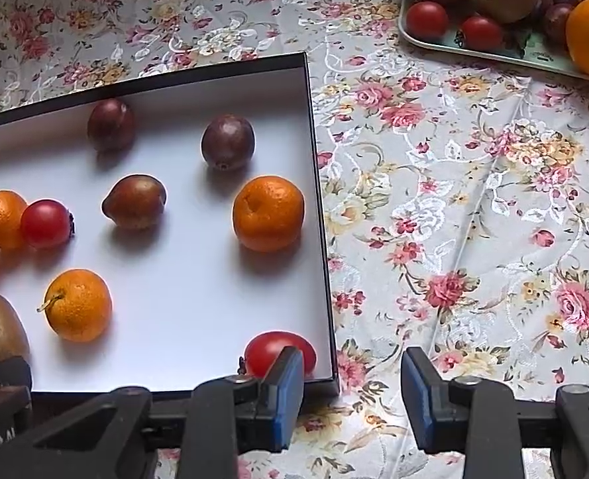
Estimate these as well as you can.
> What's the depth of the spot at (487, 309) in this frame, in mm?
Estimated at 256 mm.
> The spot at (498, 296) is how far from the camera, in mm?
The spot at (498, 296) sits about 258 mm away.
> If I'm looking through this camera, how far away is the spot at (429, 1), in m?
Depth: 0.344 m.
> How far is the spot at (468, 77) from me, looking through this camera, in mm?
It's roughly 337 mm from the lens.
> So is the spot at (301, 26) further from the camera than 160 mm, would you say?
Yes.
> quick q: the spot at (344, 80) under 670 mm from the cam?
Yes.
